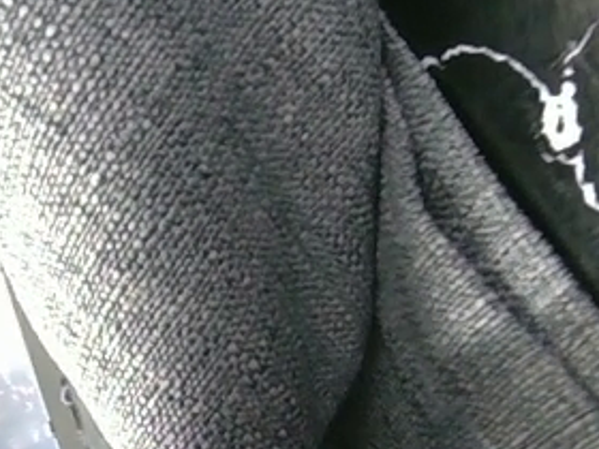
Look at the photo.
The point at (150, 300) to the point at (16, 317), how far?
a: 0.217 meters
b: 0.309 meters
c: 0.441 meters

b: 0.309 meters

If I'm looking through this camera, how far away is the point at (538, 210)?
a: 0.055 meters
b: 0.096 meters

b: 0.096 meters

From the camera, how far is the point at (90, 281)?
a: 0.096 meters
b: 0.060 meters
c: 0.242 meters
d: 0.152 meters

a: 0.096 meters

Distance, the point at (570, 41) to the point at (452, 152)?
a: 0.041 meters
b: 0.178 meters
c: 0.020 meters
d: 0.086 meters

c: 0.020 meters

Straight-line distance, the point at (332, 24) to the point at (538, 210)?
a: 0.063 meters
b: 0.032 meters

b: 0.032 meters

